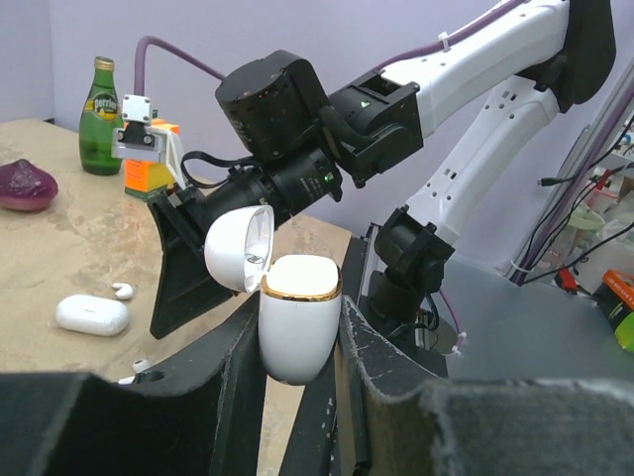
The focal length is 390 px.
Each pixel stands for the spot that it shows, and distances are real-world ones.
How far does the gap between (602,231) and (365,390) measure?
34.73 inches

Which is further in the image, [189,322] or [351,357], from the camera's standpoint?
[189,322]

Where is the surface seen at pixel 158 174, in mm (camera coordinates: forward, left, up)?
(627, 270, 109)

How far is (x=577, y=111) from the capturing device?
2.095ft

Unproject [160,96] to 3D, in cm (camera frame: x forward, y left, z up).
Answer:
(77.2, 32.7, 29.0)

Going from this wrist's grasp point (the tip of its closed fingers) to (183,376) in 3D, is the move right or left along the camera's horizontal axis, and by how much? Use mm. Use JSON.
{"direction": "left", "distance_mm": 18}

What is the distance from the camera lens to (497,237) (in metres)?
0.755

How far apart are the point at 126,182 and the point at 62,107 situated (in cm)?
37.4

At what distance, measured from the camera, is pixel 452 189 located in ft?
1.454

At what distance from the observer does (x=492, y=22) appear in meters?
0.353

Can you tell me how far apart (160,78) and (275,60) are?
0.596m

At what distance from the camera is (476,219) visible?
0.749 metres

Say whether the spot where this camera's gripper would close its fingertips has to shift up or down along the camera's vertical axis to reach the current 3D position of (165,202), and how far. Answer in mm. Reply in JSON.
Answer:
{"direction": "up", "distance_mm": 54}

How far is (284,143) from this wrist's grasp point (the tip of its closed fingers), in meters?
0.172

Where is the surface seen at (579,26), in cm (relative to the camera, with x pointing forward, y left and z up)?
(35.4, -23.7, 19.9)

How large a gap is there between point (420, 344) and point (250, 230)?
43.0 cm

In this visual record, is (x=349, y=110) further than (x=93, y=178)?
No

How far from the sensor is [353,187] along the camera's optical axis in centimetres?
77.6

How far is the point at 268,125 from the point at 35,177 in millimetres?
414

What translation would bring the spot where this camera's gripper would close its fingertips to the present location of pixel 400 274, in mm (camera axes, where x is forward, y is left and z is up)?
(319, -102, -15)

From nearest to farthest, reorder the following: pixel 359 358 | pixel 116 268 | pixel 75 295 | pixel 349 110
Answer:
pixel 359 358 → pixel 349 110 → pixel 75 295 → pixel 116 268

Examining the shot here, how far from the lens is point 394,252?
1.523 ft

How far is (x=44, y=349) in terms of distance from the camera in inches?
13.81

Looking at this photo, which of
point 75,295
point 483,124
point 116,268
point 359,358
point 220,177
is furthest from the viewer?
point 220,177

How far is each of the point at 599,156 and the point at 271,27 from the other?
23.69 inches

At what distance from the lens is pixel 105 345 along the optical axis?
0.373 m

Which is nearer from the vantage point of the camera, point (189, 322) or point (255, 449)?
point (255, 449)
